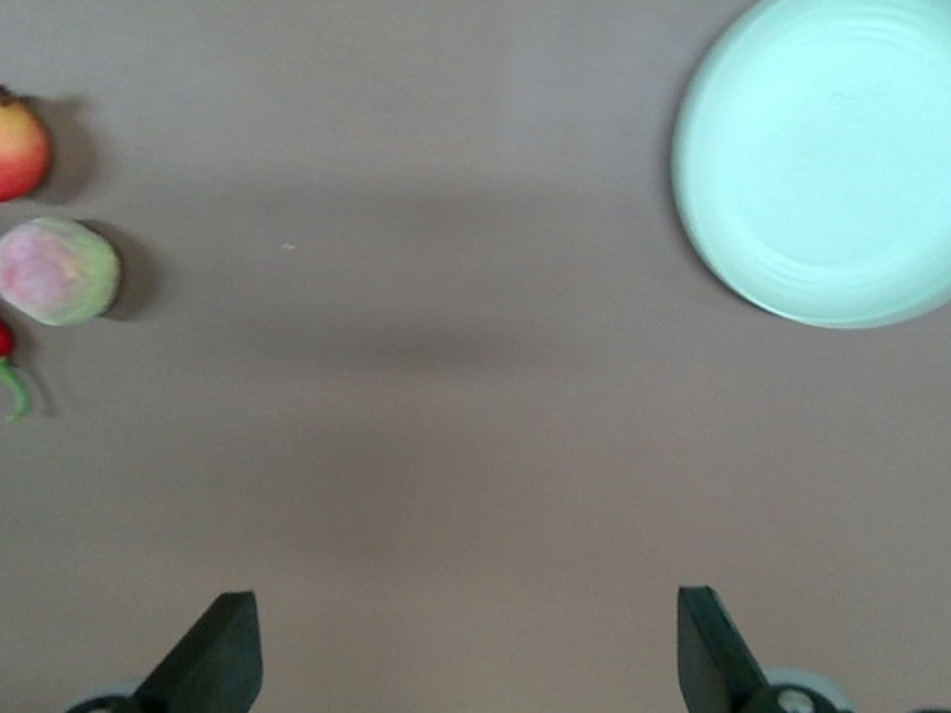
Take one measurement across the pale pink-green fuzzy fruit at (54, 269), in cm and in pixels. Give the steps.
True size ≈ 7.6 cm
Edges: (54, 219), (54, 325)
Size in the image = 325 - 219 = 106 px
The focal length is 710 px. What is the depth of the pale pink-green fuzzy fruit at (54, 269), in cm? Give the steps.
Depth = focal length * true size / size in the image = 710 * 7.6 / 106 = 50.9 cm
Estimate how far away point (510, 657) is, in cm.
60.9
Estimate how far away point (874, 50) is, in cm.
45.2
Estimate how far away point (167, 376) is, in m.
0.568
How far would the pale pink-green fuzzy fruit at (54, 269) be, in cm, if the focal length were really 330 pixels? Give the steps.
Depth = focal length * true size / size in the image = 330 * 7.6 / 106 = 23.7 cm
